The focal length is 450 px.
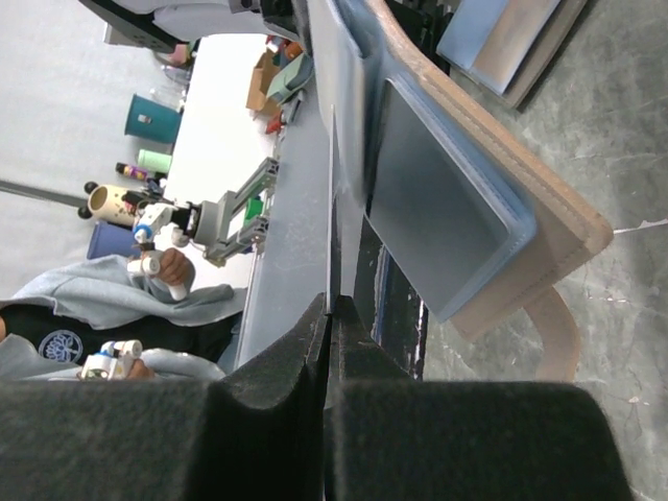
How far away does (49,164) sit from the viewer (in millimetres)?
2495

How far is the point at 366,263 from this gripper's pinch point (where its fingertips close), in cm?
31.3

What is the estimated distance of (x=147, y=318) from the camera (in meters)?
1.142

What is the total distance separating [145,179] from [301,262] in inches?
91.06

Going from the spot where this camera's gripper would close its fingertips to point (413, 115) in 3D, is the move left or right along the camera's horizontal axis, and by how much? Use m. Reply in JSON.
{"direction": "right", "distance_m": 0.021}

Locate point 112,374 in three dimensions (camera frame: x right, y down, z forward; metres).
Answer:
(-0.464, 0.259, 0.962)

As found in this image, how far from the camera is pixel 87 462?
0.030 meters

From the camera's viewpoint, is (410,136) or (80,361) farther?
(80,361)

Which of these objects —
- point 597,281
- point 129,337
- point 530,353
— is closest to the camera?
point 597,281

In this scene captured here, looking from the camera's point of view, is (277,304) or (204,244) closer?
(277,304)

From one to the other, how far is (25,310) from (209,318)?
401 millimetres

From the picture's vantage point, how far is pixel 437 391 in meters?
0.032

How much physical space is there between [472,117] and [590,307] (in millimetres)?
178

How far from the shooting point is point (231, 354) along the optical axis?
1139 millimetres

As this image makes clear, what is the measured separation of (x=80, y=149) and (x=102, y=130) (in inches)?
6.45

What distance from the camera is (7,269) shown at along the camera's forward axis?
7.684 ft

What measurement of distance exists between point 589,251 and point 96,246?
8.680ft

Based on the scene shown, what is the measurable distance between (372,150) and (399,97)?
0.030 meters

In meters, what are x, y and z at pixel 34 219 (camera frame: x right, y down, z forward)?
(-1.573, -0.163, 2.425)

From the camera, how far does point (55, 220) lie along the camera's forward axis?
8.090 feet

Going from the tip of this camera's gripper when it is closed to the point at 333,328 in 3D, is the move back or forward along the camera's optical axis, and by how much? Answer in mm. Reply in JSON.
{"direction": "back", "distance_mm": 39}

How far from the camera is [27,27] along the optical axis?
253.1 centimetres

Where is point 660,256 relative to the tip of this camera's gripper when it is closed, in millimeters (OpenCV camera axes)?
(155, -15, 58)

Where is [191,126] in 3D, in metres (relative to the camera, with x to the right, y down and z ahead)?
(-0.853, -0.743, 2.742)

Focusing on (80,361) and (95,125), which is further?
(95,125)

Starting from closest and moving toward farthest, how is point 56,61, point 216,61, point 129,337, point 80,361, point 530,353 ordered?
point 530,353, point 80,361, point 129,337, point 56,61, point 216,61

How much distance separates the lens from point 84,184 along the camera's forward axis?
2547mm
